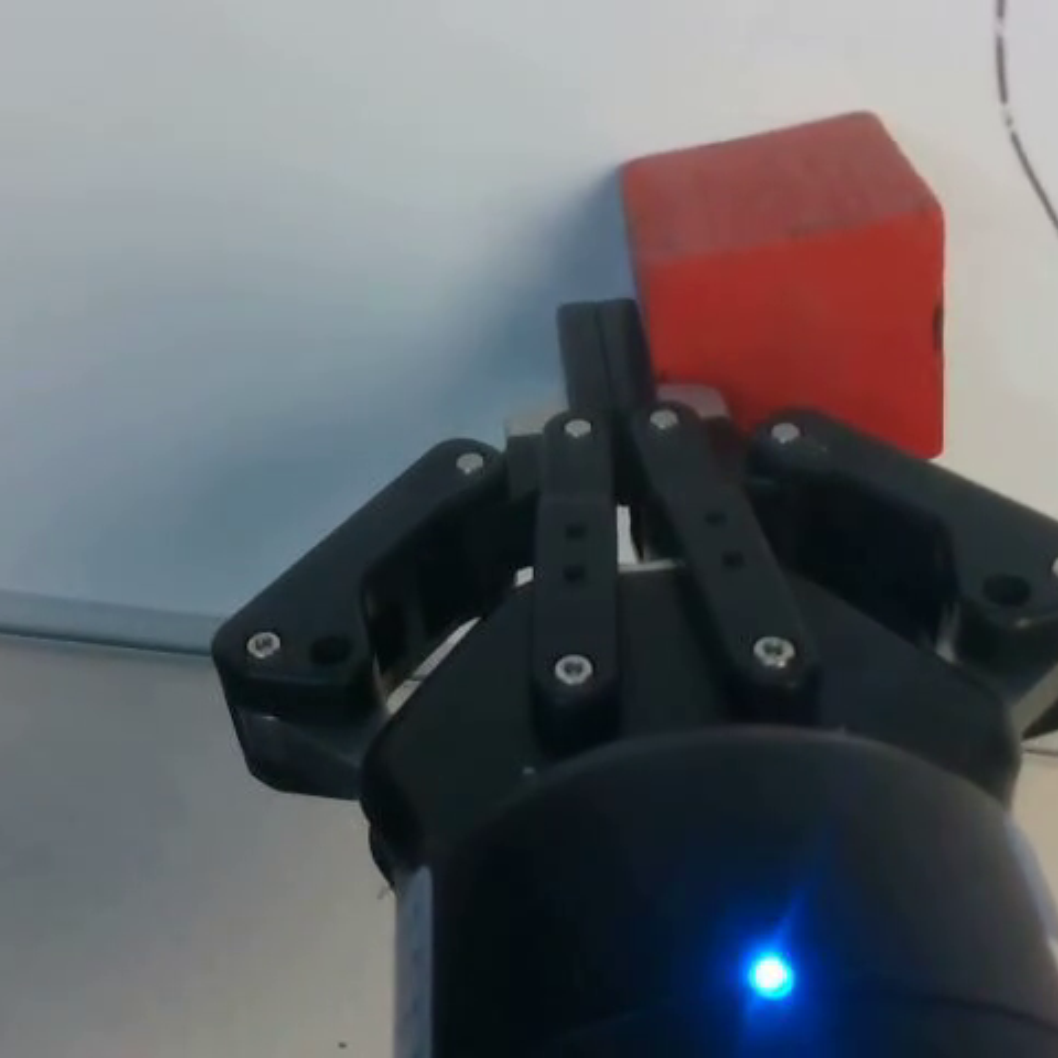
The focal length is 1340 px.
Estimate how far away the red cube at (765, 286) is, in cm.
21.2
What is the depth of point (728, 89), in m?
0.262
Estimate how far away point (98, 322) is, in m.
0.295
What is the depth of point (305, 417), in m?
0.307
